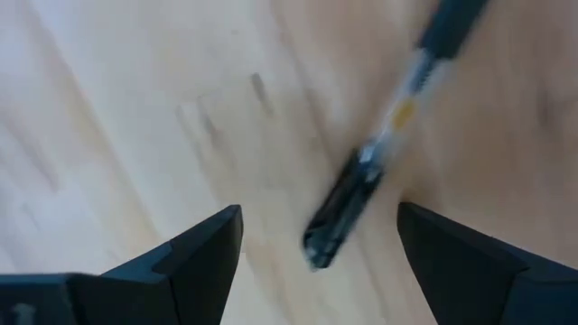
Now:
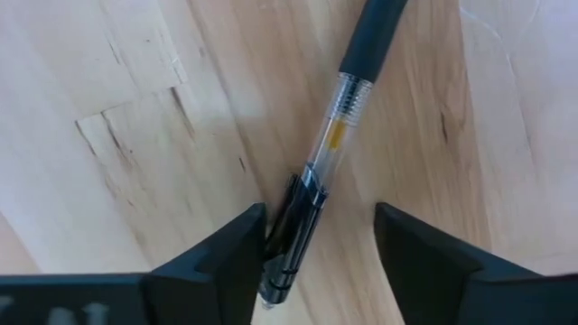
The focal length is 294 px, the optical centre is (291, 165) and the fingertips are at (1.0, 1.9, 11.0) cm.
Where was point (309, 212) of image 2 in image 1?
[361, 189]
